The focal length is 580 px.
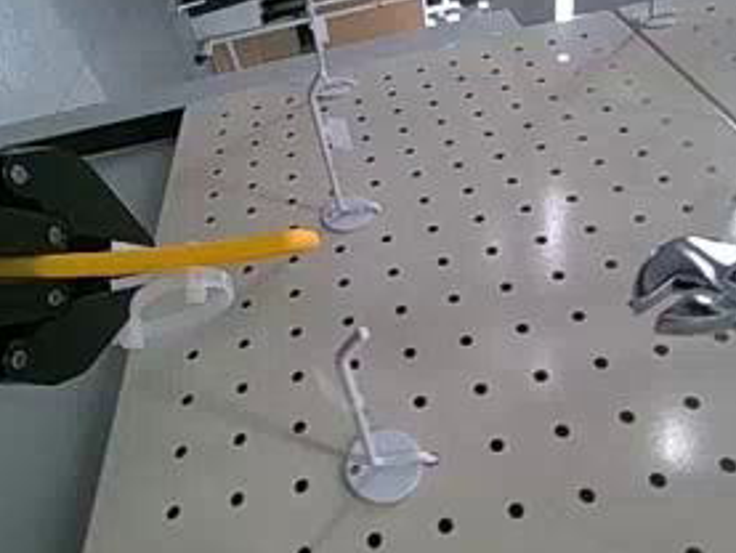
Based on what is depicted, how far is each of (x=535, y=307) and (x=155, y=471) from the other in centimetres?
20.1

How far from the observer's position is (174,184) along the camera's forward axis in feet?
1.437

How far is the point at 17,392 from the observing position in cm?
36.0

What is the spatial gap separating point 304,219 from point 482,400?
0.177m

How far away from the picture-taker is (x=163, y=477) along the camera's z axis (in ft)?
0.881

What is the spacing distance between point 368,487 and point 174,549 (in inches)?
3.35

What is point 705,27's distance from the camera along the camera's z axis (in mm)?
458

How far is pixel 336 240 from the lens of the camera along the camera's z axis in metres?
0.359

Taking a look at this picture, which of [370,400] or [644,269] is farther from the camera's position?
[370,400]

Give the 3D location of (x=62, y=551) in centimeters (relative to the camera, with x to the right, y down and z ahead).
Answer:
(-14.7, 13.2, 28.1)

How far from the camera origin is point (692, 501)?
0.714 ft

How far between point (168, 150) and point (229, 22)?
4.332 meters

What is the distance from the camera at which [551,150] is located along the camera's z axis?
0.381 meters

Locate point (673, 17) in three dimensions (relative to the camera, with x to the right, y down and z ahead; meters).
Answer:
(0.263, -0.224, 0.478)

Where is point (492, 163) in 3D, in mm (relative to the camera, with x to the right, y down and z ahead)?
(84, -76, 384)

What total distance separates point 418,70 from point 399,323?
27.8 cm

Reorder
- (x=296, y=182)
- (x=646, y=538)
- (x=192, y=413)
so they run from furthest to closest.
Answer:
(x=296, y=182) → (x=192, y=413) → (x=646, y=538)

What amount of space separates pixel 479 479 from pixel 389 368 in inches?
2.81

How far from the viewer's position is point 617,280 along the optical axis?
0.973 ft

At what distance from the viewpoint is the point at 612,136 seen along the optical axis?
1.246 ft

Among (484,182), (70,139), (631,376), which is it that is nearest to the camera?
(631,376)

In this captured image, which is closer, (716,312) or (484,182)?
(716,312)

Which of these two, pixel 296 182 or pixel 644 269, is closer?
pixel 644 269
